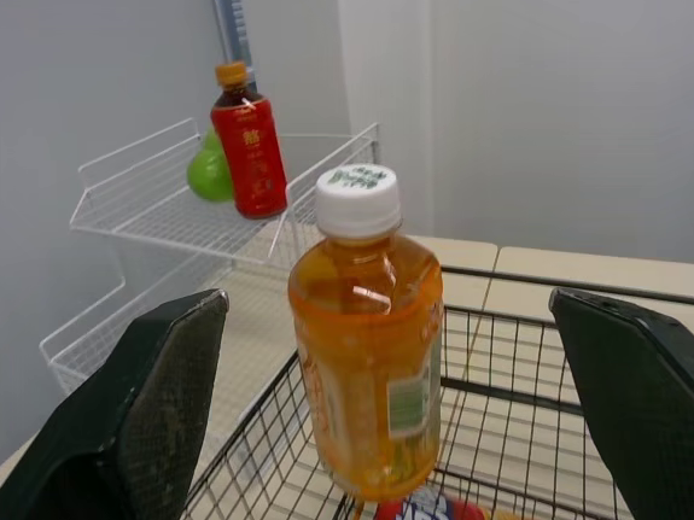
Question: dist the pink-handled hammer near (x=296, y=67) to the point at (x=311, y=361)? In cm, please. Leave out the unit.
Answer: no pink-handled hammer in view

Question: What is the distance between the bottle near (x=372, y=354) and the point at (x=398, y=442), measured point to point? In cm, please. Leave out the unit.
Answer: 5.2

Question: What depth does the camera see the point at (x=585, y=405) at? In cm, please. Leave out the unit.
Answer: 8.7

